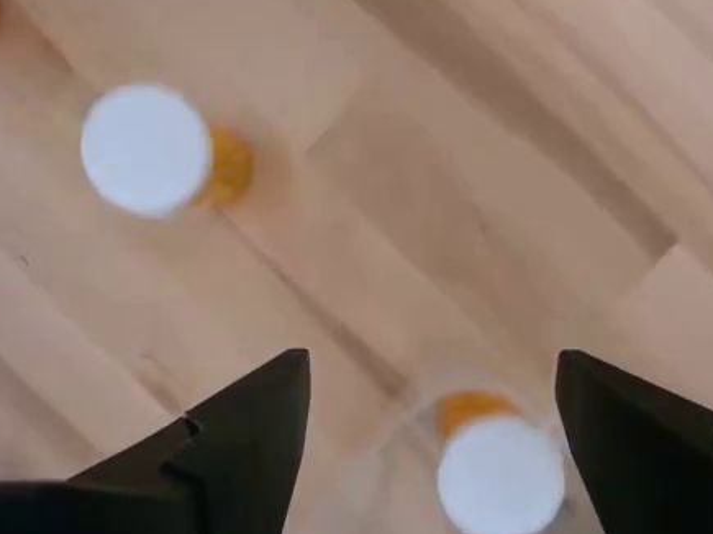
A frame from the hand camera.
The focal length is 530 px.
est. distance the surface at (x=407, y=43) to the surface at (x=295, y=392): 0.196 m
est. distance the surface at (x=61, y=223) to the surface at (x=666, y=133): 0.288 m
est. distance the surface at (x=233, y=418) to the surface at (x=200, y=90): 0.215 m
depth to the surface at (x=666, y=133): 0.230 m
